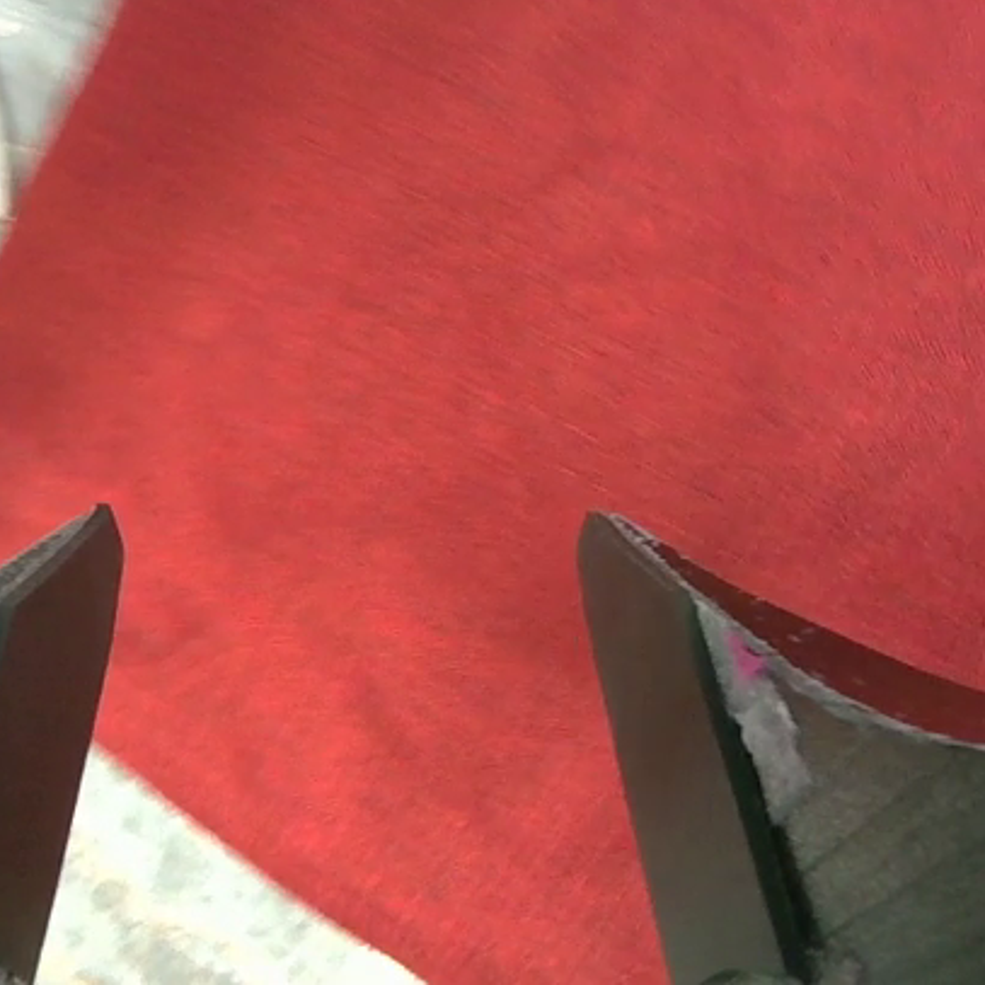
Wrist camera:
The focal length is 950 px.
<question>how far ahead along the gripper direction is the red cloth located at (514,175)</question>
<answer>around 125 mm</answer>
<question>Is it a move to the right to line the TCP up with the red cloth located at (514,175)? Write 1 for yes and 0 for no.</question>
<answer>1</answer>
